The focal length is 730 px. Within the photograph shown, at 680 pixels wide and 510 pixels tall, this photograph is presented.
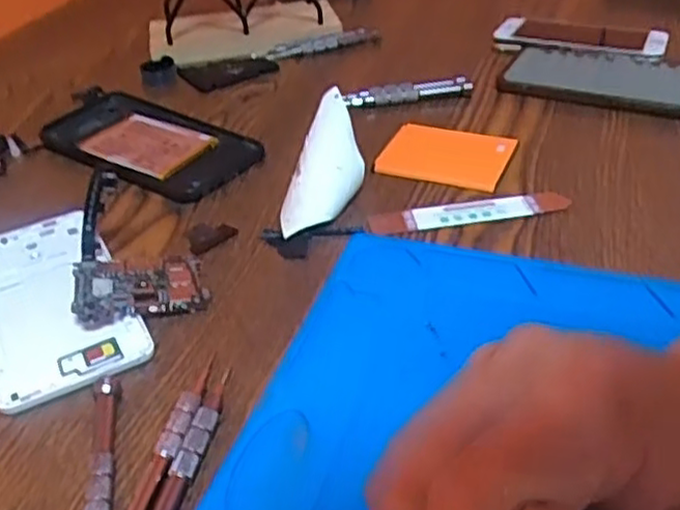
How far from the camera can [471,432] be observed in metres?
0.164

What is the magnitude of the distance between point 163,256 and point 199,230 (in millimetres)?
33

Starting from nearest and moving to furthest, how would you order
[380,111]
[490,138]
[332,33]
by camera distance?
[490,138] < [380,111] < [332,33]

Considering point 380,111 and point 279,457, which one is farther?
point 380,111

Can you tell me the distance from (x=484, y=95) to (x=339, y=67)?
153 millimetres

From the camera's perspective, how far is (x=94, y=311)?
1.188ft

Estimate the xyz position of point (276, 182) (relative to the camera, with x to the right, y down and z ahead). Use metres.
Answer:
(-0.042, -0.047, 0.478)

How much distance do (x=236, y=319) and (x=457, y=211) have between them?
14.6cm

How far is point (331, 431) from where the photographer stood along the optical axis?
12.02 inches

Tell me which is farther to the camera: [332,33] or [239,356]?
[332,33]

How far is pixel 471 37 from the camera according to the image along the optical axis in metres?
0.974

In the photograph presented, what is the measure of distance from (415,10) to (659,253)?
2.156 ft

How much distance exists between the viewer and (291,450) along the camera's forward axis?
0.976 ft

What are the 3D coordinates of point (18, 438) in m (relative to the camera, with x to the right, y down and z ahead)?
(-0.137, 0.079, 0.314)

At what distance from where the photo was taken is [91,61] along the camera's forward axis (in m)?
0.676

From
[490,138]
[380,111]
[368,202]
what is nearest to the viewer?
[368,202]

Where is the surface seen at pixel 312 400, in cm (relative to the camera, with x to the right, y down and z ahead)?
(-1.2, 6.4, 32.1)

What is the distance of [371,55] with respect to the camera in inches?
26.67

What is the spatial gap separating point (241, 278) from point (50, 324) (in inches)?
3.84

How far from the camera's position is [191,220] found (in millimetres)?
441

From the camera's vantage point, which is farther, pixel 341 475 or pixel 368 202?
pixel 368 202

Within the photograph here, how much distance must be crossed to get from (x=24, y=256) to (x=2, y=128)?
0.205 metres

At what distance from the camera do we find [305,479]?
28.5 cm
